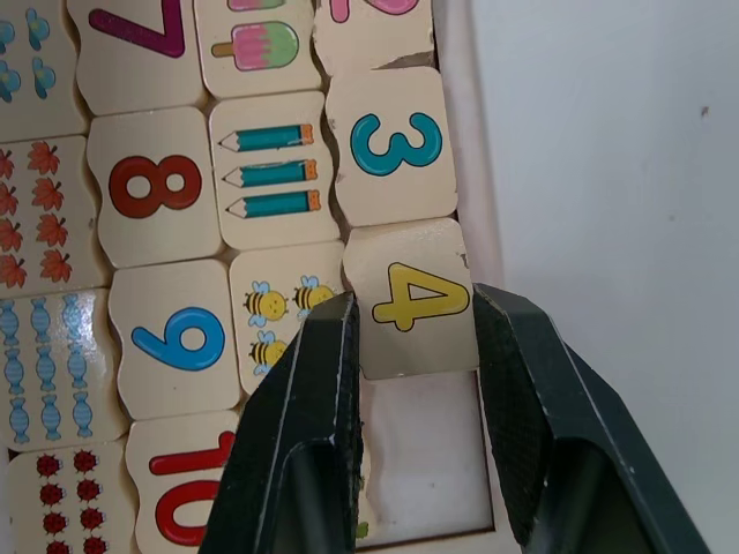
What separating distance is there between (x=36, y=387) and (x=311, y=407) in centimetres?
8.0

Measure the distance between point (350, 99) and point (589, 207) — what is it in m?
0.064

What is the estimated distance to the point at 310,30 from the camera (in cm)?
10.4

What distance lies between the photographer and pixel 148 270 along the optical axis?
0.341ft

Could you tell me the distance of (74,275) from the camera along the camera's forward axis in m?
0.104

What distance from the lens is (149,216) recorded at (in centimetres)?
10.4

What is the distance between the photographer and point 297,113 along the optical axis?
0.104 metres

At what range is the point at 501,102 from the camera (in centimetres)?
11.0

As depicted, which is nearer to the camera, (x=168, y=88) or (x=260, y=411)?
(x=260, y=411)

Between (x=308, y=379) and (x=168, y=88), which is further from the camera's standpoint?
(x=168, y=88)

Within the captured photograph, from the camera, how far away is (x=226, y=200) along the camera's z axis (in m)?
0.104

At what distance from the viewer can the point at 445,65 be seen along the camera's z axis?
0.107 meters

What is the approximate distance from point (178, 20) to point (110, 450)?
0.101 m

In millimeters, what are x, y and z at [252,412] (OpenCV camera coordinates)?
(-17, 20, 65)

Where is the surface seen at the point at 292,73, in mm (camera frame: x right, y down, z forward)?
(-18, -46, 104)

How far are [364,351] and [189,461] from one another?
0.049m

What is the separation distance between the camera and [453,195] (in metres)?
0.105

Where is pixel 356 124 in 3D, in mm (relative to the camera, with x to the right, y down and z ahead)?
(-3, -35, 104)

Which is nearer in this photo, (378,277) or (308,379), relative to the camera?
(308,379)

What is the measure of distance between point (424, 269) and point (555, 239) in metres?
0.036

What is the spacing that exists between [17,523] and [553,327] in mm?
127
